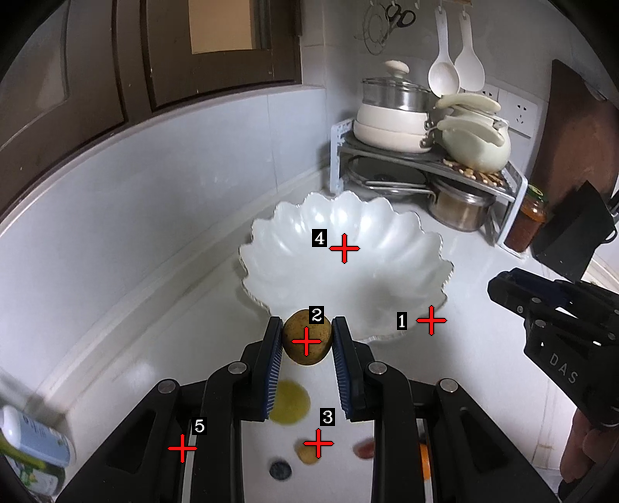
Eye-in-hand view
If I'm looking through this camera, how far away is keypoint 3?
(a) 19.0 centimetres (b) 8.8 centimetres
a
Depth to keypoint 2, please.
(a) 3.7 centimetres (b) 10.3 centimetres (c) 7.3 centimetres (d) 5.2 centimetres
b
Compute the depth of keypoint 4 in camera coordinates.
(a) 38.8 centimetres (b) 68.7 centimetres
a
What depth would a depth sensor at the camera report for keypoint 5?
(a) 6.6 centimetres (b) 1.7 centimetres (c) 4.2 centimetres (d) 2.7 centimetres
c
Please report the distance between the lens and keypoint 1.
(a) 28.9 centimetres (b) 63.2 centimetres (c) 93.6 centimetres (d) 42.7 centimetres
a
